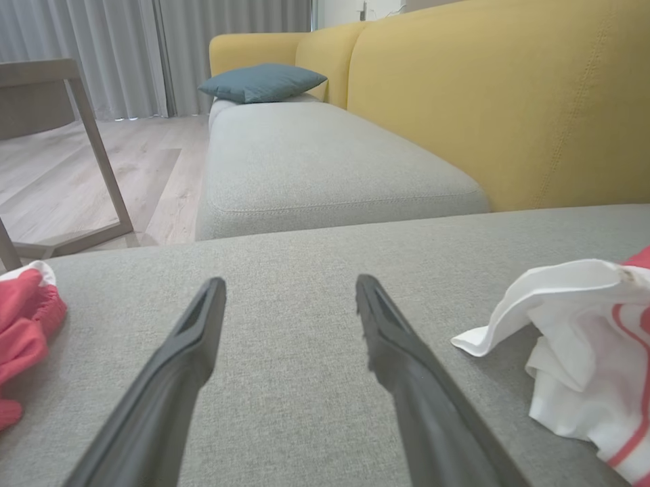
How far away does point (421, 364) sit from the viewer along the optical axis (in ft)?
0.241

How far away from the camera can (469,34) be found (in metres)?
0.784

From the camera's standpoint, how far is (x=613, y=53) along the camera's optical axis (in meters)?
0.533

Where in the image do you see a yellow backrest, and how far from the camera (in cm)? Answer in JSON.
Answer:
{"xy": [533, 88], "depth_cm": 62.3}

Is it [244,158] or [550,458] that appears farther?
[244,158]

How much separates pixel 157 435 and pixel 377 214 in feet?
1.879

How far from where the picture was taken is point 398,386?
0.256ft

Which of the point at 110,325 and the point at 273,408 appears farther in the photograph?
the point at 110,325

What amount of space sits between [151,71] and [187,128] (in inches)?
35.39

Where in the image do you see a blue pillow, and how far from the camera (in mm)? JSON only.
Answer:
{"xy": [261, 80], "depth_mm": 1549}

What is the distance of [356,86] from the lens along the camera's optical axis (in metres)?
1.431

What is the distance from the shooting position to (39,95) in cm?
71.2

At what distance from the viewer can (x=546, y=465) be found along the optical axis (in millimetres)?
176

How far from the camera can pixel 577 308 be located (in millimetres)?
177

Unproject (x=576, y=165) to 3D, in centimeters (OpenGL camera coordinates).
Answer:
(43.4, 13.5, -61.2)

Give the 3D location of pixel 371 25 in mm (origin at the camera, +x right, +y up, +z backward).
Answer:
(184, 879, -1373)

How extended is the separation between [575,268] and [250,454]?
0.188 metres

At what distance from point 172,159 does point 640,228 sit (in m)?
2.111

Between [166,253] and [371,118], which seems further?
[371,118]
